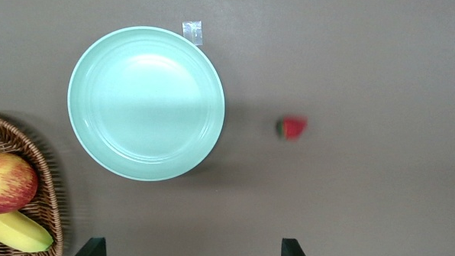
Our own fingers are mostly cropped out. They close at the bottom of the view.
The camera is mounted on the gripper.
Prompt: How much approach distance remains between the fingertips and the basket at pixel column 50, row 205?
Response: 235 millimeters.

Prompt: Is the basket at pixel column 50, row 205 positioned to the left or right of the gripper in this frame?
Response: Left.

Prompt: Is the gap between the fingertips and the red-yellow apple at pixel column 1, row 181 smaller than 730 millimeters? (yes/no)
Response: Yes.

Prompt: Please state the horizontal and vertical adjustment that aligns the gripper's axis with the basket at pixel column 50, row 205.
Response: Left 215 millimeters and down 60 millimeters.

